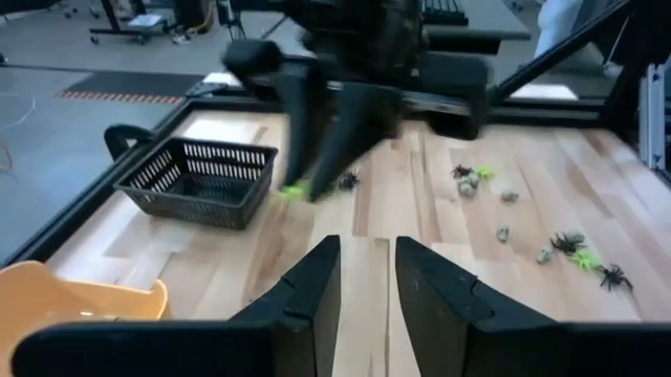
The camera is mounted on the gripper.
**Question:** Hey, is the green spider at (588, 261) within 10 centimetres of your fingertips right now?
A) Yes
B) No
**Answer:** B)

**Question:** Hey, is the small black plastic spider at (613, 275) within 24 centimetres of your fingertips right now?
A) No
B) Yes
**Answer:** A)

